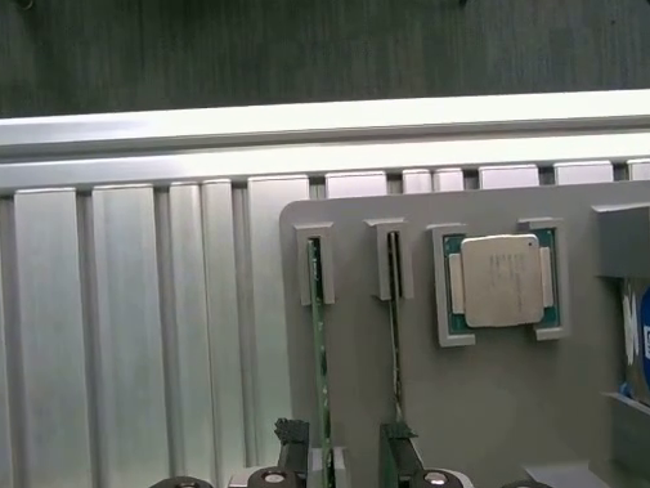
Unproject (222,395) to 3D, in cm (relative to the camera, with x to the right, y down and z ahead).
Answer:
(-5.2, 7.7, 25.7)

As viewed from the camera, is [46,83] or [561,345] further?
[46,83]

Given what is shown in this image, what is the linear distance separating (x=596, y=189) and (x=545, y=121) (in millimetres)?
44

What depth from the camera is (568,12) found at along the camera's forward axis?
3.754 feet

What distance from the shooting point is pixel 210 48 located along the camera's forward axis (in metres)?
1.10

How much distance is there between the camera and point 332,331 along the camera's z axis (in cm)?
25.1

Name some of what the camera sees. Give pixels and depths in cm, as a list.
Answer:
- ram (321, 345): 23.8 cm
- CPU (501, 280): 24.1 cm
- grey holder (488, 398): 25.3 cm
- ribbed metal table (103, 358): 25.5 cm

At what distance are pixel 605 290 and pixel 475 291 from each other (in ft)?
0.24

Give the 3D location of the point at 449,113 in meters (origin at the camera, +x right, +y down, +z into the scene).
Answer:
(0.065, -0.067, 0.263)

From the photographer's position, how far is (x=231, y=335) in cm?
25.7

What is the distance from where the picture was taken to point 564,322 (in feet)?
0.80

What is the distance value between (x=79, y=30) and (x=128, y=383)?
42.57 inches

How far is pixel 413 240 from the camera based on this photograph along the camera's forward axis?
253 millimetres

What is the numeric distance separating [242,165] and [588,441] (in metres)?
0.23

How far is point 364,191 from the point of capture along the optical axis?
0.26m

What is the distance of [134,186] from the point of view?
258 millimetres

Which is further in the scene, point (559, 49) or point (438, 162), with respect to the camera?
point (559, 49)
